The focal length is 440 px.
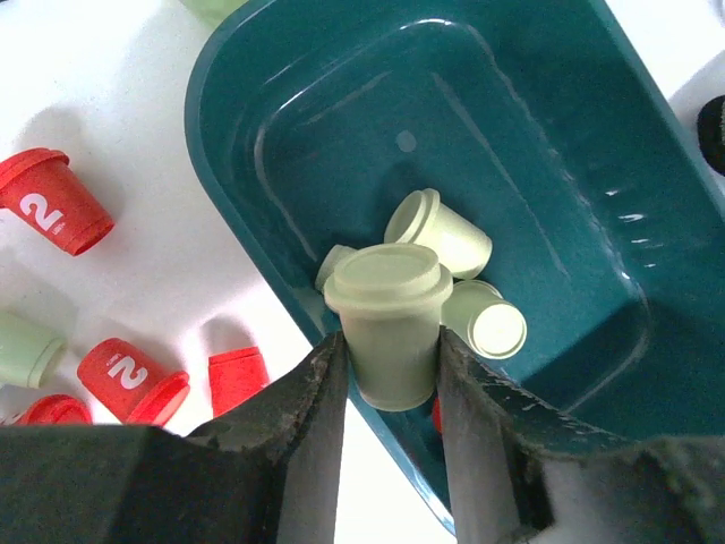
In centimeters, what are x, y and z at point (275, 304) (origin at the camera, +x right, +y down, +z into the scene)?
(-4.4, 1.5, 22.2)

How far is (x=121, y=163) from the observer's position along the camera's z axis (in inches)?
8.50

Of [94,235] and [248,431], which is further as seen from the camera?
[94,235]

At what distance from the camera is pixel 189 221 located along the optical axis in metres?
0.22

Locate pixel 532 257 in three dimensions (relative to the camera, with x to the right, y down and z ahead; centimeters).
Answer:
(8.9, -0.8, 23.1)

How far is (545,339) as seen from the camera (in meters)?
0.23

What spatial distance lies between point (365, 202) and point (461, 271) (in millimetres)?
59

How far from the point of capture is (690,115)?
0.24 meters

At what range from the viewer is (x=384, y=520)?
229mm

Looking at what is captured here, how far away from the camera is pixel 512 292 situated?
23.1 cm

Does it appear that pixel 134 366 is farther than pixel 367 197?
No

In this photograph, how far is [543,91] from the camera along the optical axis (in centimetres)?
21.4

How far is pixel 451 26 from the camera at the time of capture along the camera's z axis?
0.720ft

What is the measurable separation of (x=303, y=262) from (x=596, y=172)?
0.15 meters

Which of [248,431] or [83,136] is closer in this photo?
[248,431]

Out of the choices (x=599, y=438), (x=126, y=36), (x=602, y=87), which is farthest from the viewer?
(x=126, y=36)

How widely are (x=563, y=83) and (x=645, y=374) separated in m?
0.15

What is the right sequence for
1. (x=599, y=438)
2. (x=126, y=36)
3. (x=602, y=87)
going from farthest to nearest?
(x=126, y=36) → (x=602, y=87) → (x=599, y=438)

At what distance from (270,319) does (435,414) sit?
9.4 cm

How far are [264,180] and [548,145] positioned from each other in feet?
0.48

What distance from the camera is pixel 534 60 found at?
0.21m

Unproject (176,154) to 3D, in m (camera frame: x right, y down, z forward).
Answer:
(-0.092, -0.059, 0.217)

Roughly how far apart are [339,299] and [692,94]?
9.65 inches
